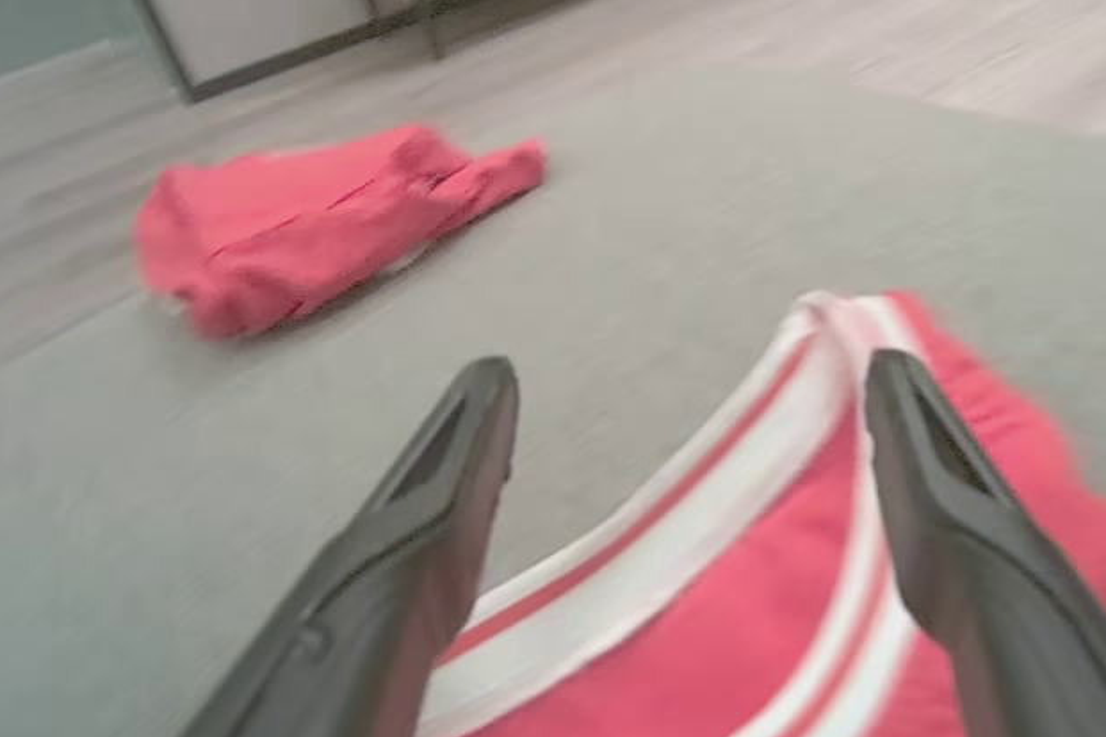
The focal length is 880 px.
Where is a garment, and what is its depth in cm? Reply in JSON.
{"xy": [262, 230], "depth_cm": 34.8}
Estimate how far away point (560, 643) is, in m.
0.176
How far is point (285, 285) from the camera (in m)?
0.337
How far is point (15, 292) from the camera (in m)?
1.328
